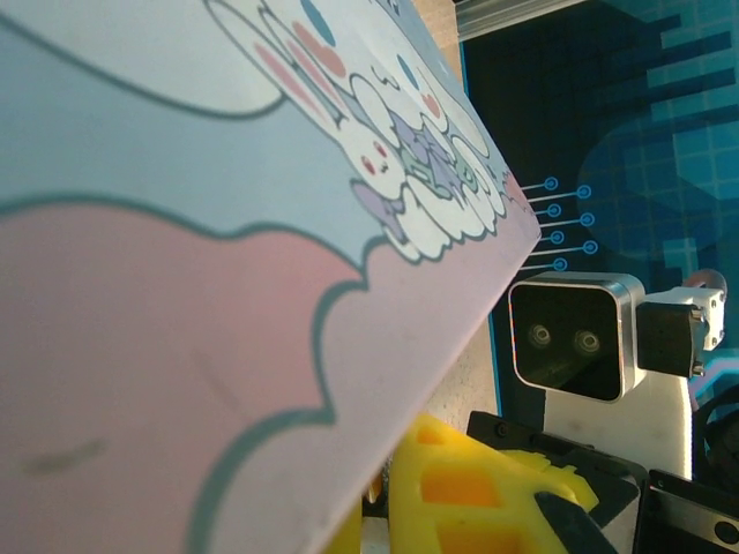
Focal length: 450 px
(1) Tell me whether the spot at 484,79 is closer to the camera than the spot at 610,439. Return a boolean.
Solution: False
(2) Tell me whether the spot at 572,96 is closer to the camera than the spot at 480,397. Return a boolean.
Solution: False
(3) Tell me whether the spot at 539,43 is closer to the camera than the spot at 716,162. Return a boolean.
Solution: False
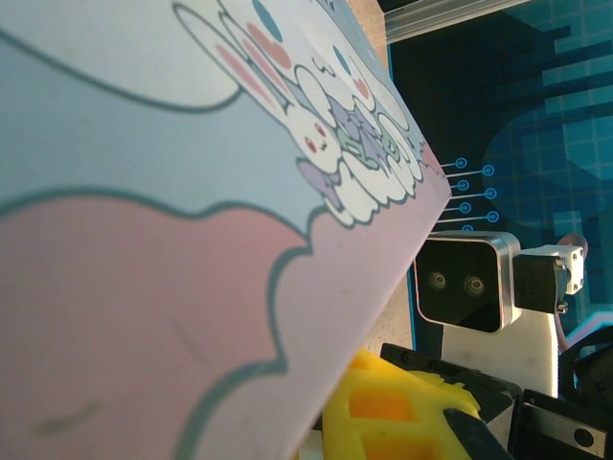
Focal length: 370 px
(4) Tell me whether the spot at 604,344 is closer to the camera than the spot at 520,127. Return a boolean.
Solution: True
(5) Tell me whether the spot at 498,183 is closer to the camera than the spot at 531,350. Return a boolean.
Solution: False
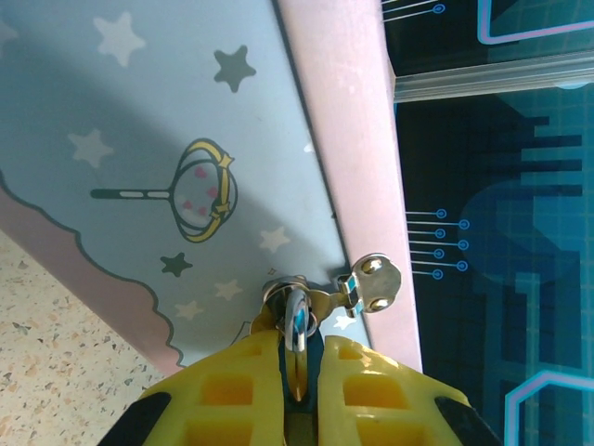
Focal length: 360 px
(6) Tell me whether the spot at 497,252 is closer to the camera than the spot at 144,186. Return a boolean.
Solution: False
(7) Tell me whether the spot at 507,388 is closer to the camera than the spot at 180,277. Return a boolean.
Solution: False
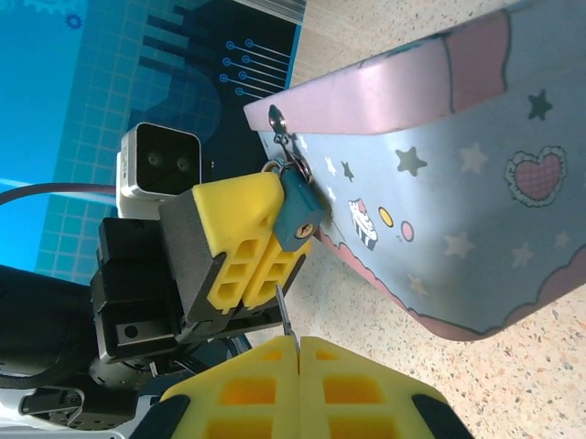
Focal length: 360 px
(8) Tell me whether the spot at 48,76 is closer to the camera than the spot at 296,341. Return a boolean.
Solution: False
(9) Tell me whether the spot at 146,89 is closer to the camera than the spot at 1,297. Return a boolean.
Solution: False
